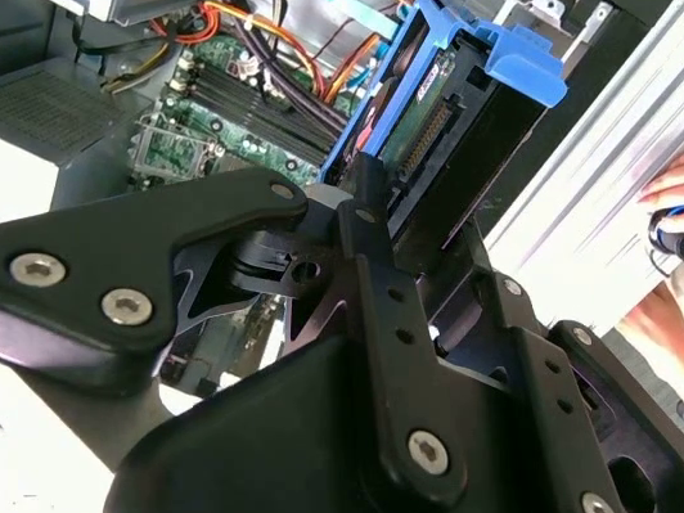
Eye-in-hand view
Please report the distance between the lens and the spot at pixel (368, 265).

Around 9.6 cm

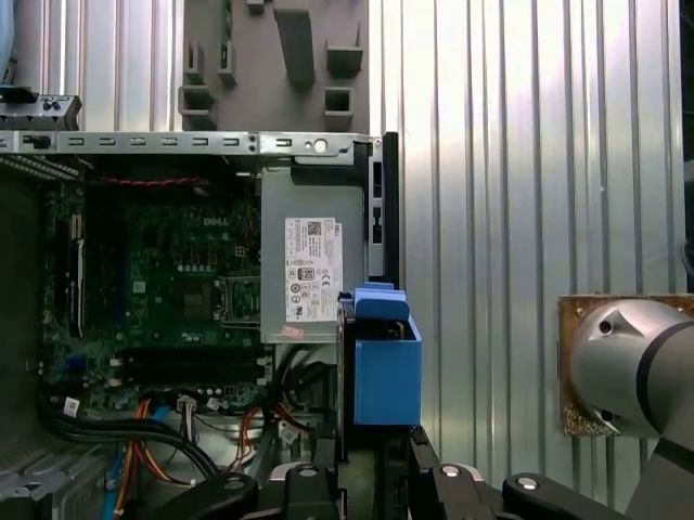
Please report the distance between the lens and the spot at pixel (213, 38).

Around 47.1 cm

